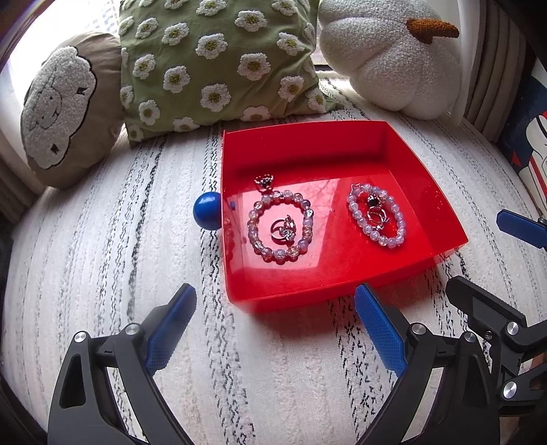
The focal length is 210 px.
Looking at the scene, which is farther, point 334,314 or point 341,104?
point 341,104

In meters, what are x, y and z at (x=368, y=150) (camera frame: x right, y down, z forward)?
(0.126, -0.102, 0.245)

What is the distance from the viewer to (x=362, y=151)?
0.25 metres

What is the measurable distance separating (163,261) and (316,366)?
17.6 cm

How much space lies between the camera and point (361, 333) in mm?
149

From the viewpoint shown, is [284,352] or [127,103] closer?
[284,352]

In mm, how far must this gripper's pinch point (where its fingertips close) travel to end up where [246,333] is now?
63

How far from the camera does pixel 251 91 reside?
0.26 meters

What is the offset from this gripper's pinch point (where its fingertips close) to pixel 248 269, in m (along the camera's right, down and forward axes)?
(-0.021, 0.002, 0.053)

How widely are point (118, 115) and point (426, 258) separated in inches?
19.63

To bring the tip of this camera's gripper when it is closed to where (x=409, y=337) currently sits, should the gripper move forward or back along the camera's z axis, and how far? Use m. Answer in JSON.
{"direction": "back", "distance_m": 0.068}

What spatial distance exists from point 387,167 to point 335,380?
251 mm

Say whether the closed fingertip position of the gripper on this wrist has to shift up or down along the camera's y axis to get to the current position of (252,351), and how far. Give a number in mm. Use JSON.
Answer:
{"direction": "down", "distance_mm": 65}

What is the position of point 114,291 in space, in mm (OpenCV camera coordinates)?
(-178, 72, 179)

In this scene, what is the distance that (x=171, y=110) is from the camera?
0.27m

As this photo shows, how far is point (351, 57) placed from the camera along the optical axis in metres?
0.27

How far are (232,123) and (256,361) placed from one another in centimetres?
33.8

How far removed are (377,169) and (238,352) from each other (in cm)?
25.8

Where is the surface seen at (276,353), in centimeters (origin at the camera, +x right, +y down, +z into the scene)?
(0.3, 10.1, 14.7)

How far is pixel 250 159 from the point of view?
0.24 metres

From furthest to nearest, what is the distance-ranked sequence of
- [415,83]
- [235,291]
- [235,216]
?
1. [415,83]
2. [235,216]
3. [235,291]

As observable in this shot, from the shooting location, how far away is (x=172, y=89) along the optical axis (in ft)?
0.80

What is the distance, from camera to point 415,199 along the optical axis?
198mm

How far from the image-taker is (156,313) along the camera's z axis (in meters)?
0.07

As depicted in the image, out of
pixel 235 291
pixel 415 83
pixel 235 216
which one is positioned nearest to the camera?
pixel 235 291

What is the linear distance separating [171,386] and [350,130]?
330 mm

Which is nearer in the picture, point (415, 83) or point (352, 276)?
point (352, 276)
